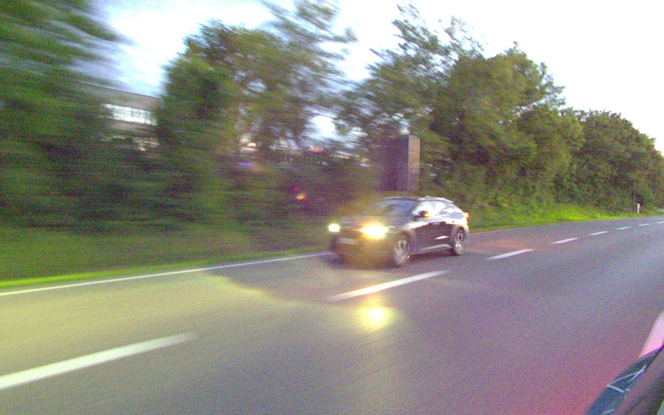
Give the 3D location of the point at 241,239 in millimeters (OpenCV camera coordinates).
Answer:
(-3016, 1035, 12552)

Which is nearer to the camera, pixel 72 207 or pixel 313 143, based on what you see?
pixel 72 207

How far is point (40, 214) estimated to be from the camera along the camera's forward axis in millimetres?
10232

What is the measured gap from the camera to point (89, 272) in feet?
27.8

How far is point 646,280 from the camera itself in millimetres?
7597

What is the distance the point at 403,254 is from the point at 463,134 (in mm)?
21216

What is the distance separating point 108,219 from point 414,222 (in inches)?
346

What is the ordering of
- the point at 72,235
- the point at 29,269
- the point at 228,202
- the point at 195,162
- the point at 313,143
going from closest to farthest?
the point at 29,269
the point at 72,235
the point at 195,162
the point at 228,202
the point at 313,143

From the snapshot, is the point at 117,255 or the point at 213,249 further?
the point at 213,249

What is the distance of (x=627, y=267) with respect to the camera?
908 cm

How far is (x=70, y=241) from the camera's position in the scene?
9501 mm

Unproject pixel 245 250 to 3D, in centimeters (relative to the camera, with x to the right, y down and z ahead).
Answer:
(-276, 130, 1202)

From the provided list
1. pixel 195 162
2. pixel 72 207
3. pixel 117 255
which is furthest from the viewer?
pixel 195 162

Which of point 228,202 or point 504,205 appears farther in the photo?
point 504,205

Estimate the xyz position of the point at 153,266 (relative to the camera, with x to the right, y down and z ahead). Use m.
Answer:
(-4.07, 1.29, 8.53)

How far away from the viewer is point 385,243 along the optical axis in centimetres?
868

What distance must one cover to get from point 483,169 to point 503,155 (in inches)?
81.7

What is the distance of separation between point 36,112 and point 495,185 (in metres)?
29.5

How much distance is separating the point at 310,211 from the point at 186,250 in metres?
7.09

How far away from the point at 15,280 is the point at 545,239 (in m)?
16.9

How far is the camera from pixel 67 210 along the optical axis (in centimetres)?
1195

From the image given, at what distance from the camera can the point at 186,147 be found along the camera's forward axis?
13.8 m

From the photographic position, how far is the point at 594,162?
48.7 m
